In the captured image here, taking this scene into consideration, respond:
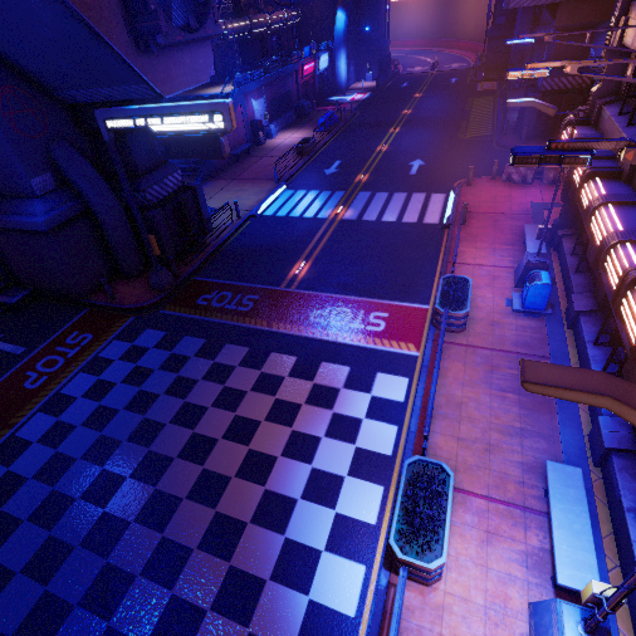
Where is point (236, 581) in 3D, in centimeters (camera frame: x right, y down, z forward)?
(-173, 552, 840)

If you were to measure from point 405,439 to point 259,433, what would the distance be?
13.0ft

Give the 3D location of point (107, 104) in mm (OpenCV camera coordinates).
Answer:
(-8328, -8412, 15095)

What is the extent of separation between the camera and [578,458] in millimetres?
9950

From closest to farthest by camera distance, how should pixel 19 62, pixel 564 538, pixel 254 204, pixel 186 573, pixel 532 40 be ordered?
pixel 564 538
pixel 186 573
pixel 532 40
pixel 19 62
pixel 254 204

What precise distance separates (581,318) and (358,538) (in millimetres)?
9301

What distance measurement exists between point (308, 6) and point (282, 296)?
51434 mm

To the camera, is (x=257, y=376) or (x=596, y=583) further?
(x=257, y=376)

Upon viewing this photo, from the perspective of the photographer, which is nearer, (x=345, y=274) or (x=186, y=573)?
(x=186, y=573)

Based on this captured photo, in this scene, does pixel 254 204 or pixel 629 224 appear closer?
pixel 629 224

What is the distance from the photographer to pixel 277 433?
11.2m

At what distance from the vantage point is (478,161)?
2662 centimetres

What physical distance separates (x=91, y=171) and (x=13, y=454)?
36.8 feet

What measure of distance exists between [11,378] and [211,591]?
1101 cm

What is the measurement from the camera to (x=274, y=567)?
858 centimetres

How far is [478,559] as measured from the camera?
8.37 m

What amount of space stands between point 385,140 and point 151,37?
23600 millimetres

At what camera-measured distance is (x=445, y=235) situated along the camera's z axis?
19314 mm

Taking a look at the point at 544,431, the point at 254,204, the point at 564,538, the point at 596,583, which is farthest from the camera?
the point at 254,204

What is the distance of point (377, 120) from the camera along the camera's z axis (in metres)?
37.9

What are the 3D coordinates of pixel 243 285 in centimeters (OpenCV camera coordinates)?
(-333, -142, 1736)

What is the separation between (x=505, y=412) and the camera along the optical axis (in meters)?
11.1

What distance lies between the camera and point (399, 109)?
132 feet
